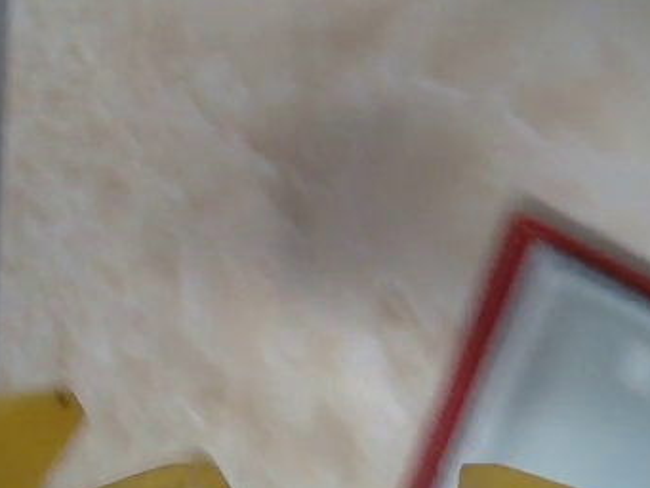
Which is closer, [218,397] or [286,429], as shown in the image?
[286,429]

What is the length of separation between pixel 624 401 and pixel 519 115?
0.080m

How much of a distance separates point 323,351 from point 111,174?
177mm

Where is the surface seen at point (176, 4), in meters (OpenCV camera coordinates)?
(-0.067, -0.108, 0.336)

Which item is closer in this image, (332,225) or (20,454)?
(20,454)

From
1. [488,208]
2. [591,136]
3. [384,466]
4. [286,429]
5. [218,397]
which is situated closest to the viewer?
[591,136]

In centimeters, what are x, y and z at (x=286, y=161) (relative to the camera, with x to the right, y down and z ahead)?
(-1.4, -3.1, 28.3)

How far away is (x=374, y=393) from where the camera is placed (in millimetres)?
256

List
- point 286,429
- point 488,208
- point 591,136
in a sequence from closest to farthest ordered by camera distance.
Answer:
point 591,136
point 488,208
point 286,429

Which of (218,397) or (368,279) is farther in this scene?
(218,397)

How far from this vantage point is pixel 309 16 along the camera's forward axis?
0.269 m

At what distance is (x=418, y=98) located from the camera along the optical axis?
23.4 cm

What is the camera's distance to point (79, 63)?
0.413 metres

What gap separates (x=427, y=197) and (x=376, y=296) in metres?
0.040

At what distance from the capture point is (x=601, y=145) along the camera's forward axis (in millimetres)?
190

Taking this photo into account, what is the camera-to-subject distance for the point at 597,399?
19.5 centimetres

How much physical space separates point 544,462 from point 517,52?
4.47 inches

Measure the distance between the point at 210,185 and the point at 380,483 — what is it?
5.60 inches

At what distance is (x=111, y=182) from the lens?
39.1 centimetres

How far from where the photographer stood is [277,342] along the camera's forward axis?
0.294 metres

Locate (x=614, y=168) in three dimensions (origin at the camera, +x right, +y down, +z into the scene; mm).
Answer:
(73, -19, 188)

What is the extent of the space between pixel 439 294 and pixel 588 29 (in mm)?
88

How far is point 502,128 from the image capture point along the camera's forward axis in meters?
0.212
